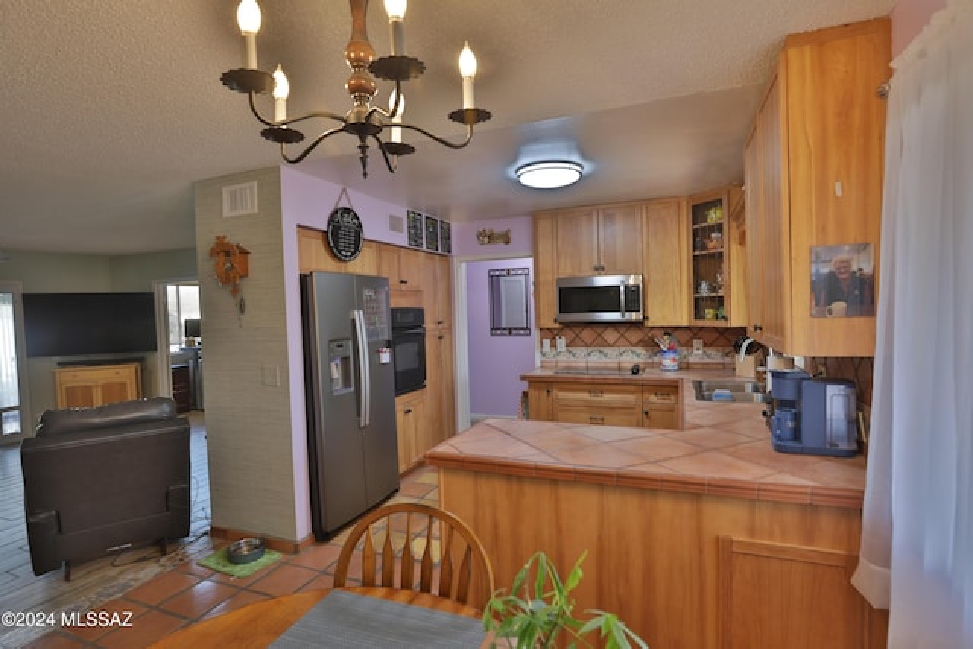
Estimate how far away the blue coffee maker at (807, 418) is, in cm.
164.4
